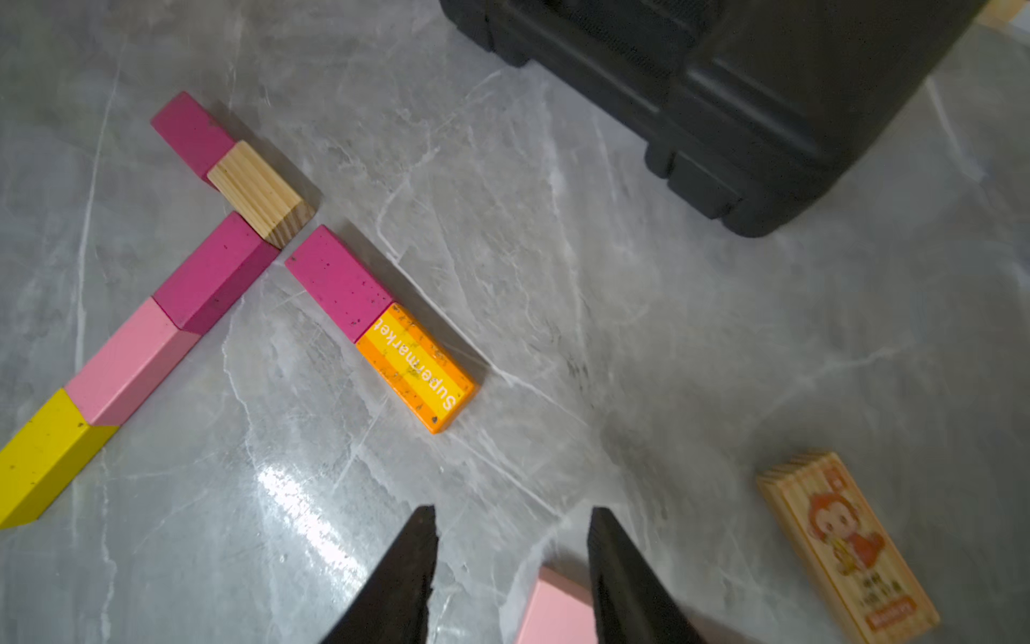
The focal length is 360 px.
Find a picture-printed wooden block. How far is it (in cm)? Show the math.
Pixel: (846, 548)
Endpoints: (812, 573), (883, 528)
Span in the image = √((883 − 812)² + (573 − 528)²) = 84 px
Physical span ≈ 3.1 cm
Depth = focal length × physical span ÷ span in the image = 360 × 3.1 ÷ 84 = 13.3 cm
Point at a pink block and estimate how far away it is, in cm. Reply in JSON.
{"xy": [556, 607], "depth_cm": 14.4}
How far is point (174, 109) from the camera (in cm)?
22.3
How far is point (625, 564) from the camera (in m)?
0.073
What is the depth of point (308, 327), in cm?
19.7
